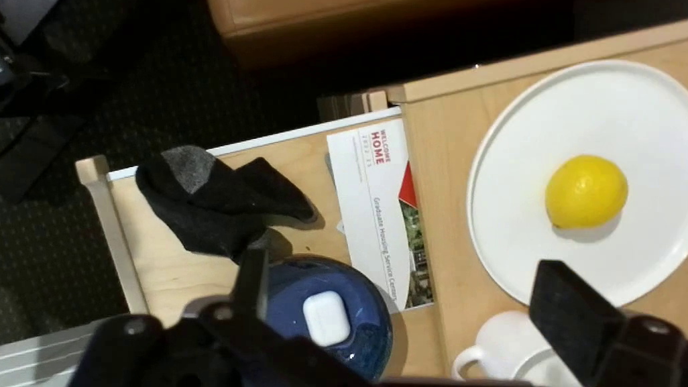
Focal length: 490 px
proximity winner the spot at pixel [422, 82] vs the spot at pixel [194, 79]: spot at pixel [422, 82]
the printed leaflet at [363, 204] depth (from camera) (centimetres): 55.1
viewer distance to the spot at pixel [228, 193] (centimetres): 48.6
viewer distance to the spot at pixel [25, 141] (centimetres): 110.2
the printed leaflet at [363, 204] to the spot at pixel [180, 160] straight line (centimetres): 20.2
